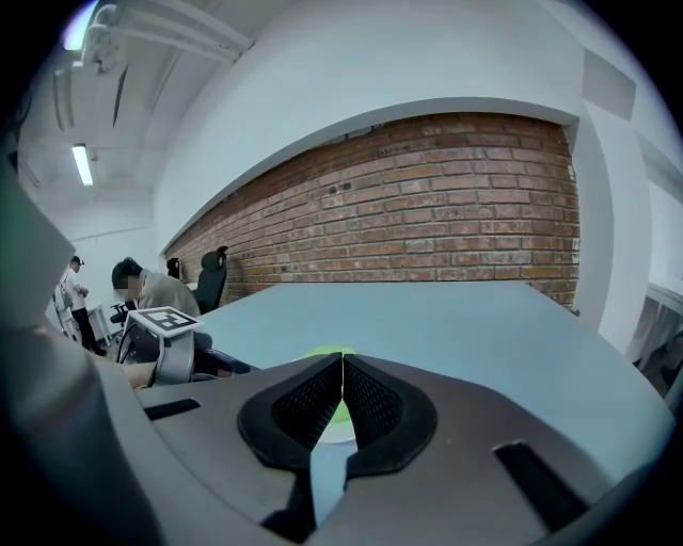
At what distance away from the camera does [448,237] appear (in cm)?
53.7

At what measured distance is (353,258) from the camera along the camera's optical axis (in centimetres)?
71.3

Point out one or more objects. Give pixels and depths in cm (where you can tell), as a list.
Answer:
- chair (211,283): 89.3 cm
- vegetable (320,354)

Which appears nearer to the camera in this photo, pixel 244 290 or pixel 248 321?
pixel 248 321

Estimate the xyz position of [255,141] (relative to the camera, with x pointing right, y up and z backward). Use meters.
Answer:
(-0.461, 0.694, -0.638)

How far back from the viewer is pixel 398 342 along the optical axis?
0.285 meters

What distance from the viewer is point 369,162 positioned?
0.587 metres

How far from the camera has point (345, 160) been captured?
2.048 feet

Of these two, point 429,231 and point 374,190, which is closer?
point 429,231

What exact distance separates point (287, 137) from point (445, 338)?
0.905 meters

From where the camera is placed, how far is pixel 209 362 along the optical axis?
0.409 ft

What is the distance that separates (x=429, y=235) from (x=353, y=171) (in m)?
0.413

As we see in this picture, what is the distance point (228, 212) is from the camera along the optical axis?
1036 millimetres

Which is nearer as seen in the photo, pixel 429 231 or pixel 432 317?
pixel 432 317

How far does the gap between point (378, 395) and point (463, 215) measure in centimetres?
66.0

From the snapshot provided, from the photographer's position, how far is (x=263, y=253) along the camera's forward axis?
3.140ft

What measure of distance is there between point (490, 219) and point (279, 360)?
77.8 cm

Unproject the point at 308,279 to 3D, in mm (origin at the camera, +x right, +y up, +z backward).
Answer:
(-185, -34, -843)
